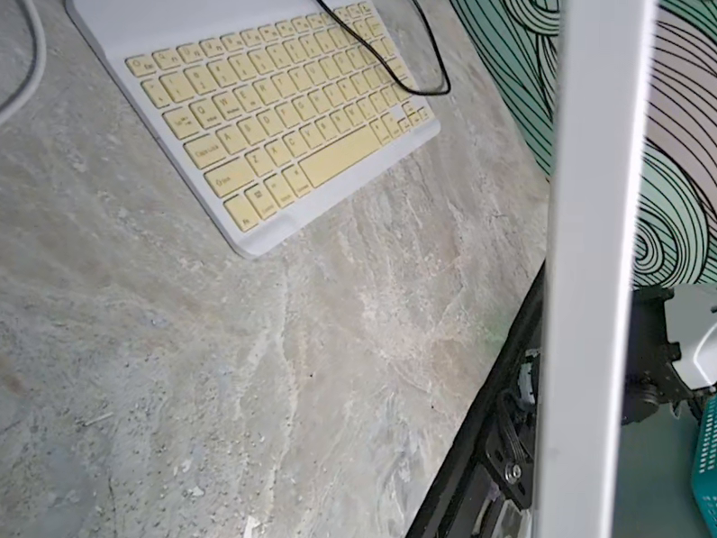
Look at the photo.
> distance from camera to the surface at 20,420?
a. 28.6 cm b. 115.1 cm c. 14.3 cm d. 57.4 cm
a.
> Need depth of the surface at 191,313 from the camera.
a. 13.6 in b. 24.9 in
a.
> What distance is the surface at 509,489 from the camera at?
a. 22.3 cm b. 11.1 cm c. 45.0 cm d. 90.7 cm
c.
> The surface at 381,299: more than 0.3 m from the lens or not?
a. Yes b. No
a.
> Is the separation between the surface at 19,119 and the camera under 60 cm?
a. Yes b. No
a.
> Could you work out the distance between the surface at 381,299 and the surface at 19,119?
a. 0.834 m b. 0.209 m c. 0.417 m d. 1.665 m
b.
